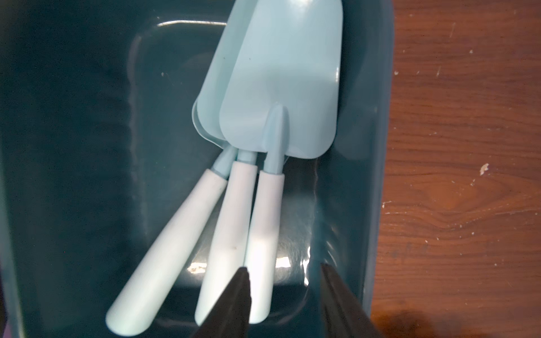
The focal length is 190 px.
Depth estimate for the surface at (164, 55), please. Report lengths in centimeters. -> Approx. 14.4 cm.
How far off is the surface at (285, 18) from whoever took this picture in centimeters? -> Approx. 11.4 cm.
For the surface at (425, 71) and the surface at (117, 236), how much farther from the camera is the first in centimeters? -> Approx. 3.0 cm.
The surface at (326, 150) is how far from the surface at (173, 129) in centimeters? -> Approx. 11.6 cm.
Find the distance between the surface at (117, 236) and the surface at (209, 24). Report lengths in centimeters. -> Approx. 16.1 cm.
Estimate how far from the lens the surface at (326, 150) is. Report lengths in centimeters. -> Approx. 12.9 cm.
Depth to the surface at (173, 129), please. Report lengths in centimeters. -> Approx. 14.7 cm.
